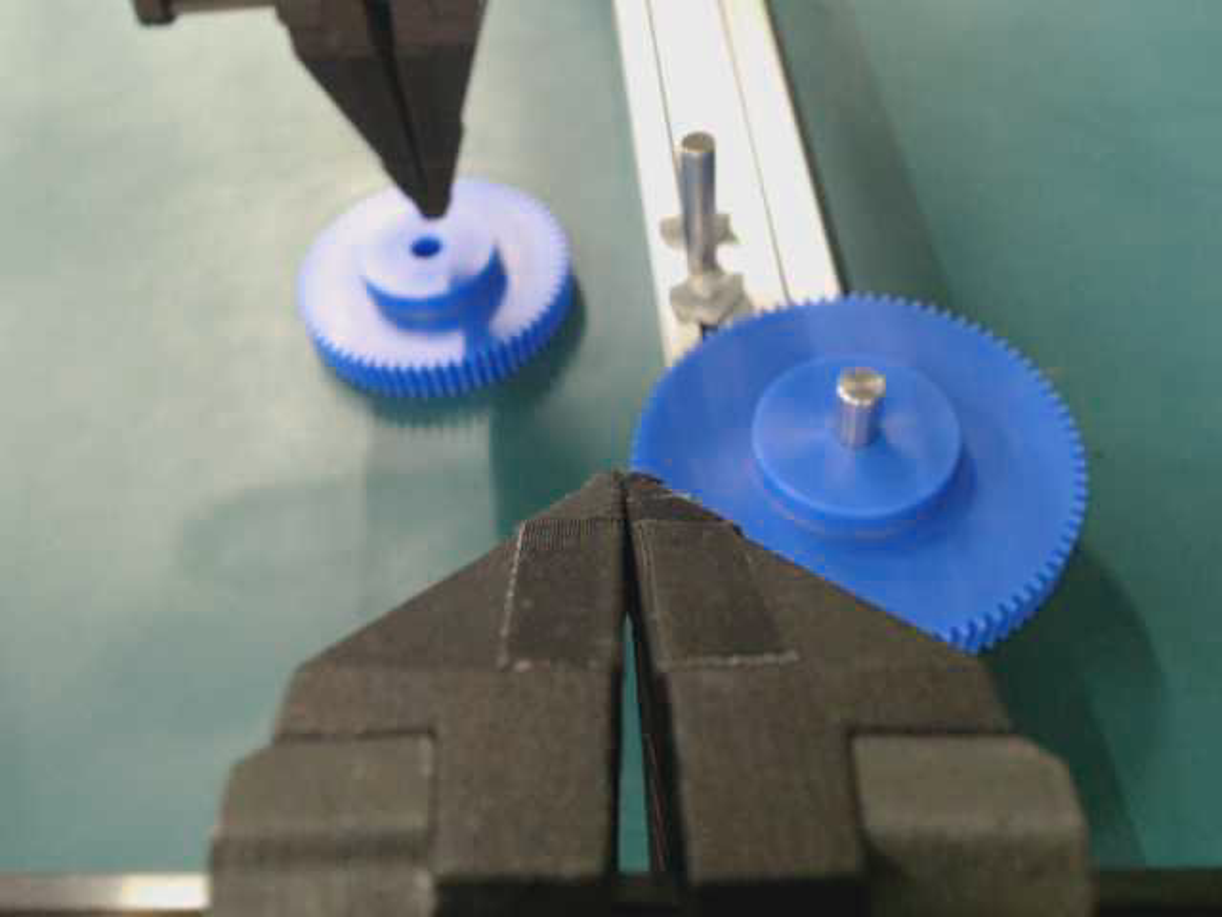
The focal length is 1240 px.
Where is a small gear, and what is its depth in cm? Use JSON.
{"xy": [417, 306], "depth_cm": 41.0}
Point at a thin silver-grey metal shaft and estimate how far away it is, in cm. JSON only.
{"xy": [860, 386], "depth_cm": 30.8}
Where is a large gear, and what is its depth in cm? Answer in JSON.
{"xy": [948, 524], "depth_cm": 31.1}
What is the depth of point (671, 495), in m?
0.15
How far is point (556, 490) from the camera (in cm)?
38.8
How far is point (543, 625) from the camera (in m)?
0.10
